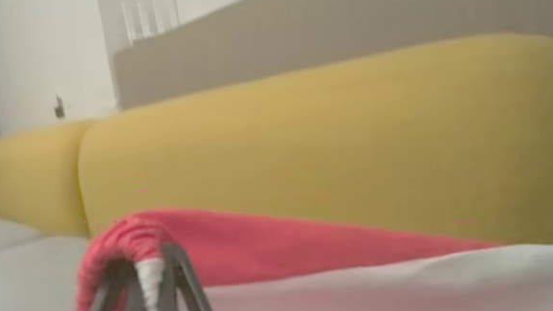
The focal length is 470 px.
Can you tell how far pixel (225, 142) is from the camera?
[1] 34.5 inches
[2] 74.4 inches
1
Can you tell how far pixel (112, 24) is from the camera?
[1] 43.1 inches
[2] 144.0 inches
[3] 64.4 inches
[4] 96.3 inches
3
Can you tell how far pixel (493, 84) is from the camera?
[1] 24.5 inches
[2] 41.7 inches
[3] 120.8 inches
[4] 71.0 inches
1
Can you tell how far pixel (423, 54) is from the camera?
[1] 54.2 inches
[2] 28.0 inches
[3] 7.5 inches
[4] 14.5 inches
2
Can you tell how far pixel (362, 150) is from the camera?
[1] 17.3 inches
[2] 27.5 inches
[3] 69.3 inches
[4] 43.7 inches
2
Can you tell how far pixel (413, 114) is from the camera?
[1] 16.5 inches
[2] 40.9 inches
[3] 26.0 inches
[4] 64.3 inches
3
